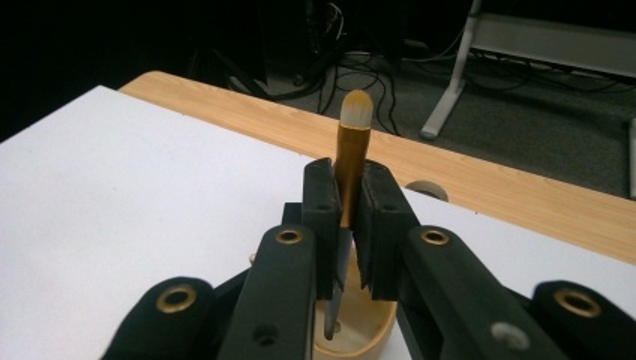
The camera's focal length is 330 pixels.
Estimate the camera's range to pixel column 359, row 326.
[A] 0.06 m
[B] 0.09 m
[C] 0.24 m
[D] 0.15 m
[C] 0.24 m
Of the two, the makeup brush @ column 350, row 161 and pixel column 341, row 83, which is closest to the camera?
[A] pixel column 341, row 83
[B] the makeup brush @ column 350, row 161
[B] the makeup brush @ column 350, row 161
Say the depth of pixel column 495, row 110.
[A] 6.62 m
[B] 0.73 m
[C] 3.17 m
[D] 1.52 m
[D] 1.52 m
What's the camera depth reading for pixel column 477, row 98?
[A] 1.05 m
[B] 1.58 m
[B] 1.58 m
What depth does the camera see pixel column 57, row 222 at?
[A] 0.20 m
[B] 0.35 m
[B] 0.35 m
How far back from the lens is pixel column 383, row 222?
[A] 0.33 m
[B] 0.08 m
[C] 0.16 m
[B] 0.08 m
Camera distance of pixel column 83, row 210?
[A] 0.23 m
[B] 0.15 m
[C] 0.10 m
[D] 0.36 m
[D] 0.36 m
